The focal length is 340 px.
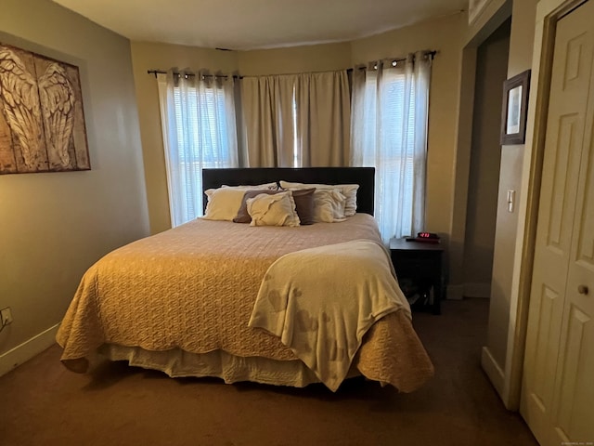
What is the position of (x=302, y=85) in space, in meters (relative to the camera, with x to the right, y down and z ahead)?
(0.06, -1.52, 3.76)

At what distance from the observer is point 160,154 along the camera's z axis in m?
3.86

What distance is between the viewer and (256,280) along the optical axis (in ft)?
6.29

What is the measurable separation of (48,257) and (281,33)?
2.90 m

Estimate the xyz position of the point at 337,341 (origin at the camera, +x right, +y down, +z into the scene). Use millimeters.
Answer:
(215, 631, 1814)

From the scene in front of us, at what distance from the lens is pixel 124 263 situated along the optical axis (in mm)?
2078

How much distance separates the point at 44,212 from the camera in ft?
8.39

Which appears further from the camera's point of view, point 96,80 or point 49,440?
point 96,80

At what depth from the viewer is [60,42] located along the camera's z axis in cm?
270

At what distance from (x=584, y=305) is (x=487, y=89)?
236 cm

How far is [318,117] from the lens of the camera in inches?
148

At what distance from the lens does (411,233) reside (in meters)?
3.49

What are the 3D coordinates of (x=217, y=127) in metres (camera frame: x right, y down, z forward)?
(-0.91, -1.09, 3.92)

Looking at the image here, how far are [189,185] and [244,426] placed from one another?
111 inches

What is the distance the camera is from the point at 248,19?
3.08 meters

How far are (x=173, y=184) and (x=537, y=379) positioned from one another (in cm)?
363

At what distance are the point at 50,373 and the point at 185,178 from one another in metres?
2.28

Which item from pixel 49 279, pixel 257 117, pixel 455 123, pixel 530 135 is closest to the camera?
pixel 530 135

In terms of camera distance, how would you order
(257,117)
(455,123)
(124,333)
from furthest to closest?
1. (257,117)
2. (455,123)
3. (124,333)

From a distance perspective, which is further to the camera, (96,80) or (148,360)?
(96,80)

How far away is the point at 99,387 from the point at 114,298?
1.91 ft

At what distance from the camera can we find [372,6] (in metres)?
2.85

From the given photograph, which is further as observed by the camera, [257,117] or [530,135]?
[257,117]
